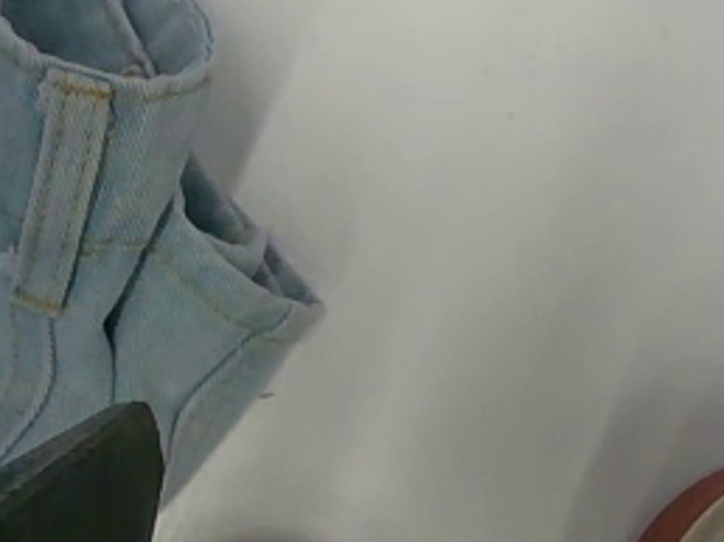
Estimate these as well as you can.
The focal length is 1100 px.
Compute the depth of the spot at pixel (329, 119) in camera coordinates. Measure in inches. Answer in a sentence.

The estimated depth of the spot at pixel (329, 119) from the camera is 12.4 inches.

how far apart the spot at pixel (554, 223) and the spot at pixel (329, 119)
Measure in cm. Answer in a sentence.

The straight-line distance between the spot at pixel (554, 223) and the spot at pixel (329, 119) is 7.1 centimeters.

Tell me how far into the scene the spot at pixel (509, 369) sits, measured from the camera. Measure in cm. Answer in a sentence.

The spot at pixel (509, 369) appears at a camera distance of 30.9 centimeters.

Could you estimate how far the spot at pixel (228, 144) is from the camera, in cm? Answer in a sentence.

From the viewpoint of this photo, the spot at pixel (228, 144) is 31.0 centimeters away.

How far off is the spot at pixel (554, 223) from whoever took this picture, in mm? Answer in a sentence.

The range from the camera to the spot at pixel (554, 223) is 316 millimeters.

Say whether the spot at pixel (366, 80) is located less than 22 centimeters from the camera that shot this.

no

